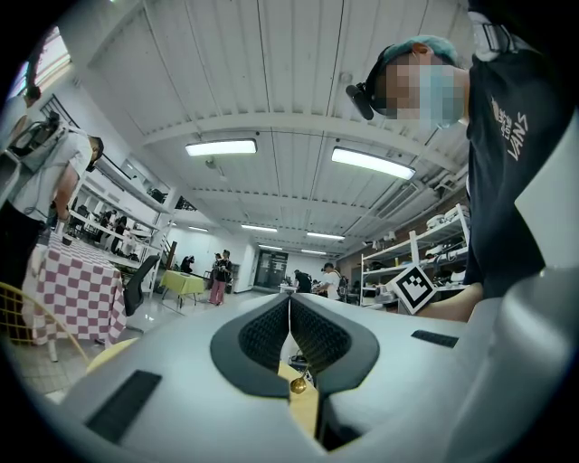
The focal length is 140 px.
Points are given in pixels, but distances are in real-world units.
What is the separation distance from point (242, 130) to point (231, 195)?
6.575ft

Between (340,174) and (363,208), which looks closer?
(340,174)

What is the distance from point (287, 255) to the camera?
5.405 metres

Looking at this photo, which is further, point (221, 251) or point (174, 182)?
point (221, 251)

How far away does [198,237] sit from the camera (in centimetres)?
510.3

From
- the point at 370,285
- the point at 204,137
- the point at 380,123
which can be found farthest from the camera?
the point at 370,285

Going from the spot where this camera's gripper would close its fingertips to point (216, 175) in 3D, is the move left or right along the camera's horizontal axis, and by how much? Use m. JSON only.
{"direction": "left", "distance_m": 1.777}

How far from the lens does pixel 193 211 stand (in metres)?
4.971

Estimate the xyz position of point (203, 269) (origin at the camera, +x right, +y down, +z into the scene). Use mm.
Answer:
(-3593, 1679, 4936)

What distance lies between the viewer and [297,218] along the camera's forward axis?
173.11 inches

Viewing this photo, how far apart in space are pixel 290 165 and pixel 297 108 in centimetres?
104.6

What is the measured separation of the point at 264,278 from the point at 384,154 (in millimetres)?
5335

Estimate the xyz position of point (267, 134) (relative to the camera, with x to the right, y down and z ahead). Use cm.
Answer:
(-36.4, -149.3, 187.4)

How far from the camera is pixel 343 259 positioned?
576.2cm

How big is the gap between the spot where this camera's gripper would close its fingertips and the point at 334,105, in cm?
211.3

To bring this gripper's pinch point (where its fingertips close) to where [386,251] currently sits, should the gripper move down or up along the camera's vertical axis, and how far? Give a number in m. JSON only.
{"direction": "down", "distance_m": 0.486}

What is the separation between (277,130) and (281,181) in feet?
3.884

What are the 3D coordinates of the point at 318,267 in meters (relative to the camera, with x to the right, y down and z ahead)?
(1.153, 1.549, 5.374)

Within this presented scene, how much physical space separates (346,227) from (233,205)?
3.821m

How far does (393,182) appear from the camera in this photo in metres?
2.285

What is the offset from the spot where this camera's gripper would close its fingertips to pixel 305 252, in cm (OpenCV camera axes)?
(58.8, 89.6, 530.9)

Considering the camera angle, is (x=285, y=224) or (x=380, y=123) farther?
(x=285, y=224)

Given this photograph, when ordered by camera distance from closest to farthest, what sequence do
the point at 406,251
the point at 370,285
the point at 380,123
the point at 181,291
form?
the point at 380,123
the point at 181,291
the point at 406,251
the point at 370,285

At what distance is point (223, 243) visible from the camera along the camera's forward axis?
5141mm

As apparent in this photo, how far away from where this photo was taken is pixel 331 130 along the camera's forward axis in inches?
59.30

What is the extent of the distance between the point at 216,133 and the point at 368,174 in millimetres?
2839

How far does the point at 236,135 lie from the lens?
191.7cm
